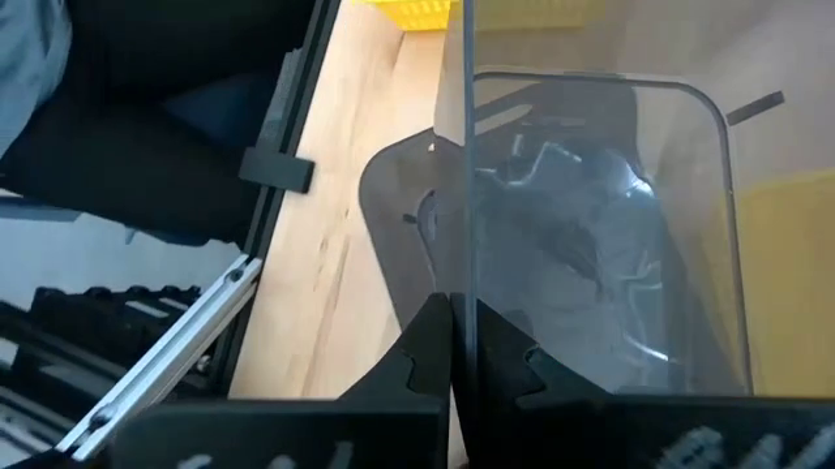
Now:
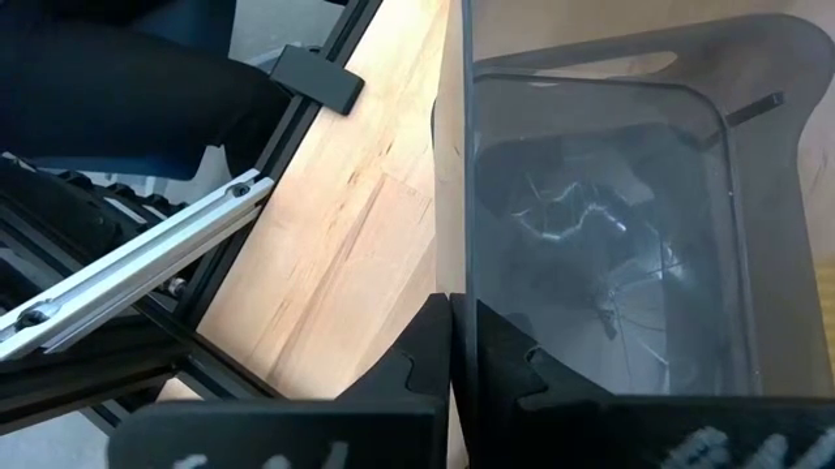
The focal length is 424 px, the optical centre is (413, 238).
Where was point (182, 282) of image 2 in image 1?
[207, 358]
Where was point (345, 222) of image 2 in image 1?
[326, 280]
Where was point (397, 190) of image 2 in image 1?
[361, 245]
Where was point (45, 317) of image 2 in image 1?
[107, 418]
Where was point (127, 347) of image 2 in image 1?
hidden
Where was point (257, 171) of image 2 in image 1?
[246, 255]
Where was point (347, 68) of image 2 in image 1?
[298, 155]
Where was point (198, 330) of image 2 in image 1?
[229, 397]
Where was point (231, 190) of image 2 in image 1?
[229, 277]
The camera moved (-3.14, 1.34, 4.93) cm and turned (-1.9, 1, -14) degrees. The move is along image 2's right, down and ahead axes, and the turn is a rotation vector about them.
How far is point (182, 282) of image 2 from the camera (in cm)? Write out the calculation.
Match in image 1: (207, 358)
Lens distortion: small
Corrected for the turn = (207, 358) rotated by (1.9, -1, 14) degrees = (178, 290)
Shift in y = 290 - 282 = 8 px, too small to triangulate
Depth by eye ≈ 27.0 cm
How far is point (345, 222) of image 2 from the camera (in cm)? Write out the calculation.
Match in image 1: (326, 280)
Lens distortion: small
Corrected for the turn = (326, 280) rotated by (1.9, -1, 14) degrees = (313, 243)
Shift in x = 313 - 345 = -32 px
Pixels from centre = 313 - 413 = -100 px
Depth = (focal length * move right - pixels from centre * move ahead) / shift = (424 * (-3.14) - (-100) * 4.93) / (-32) = (-1331.36 - (-493)) / (-32) = -838.36 / (-32) = 26.2 cm
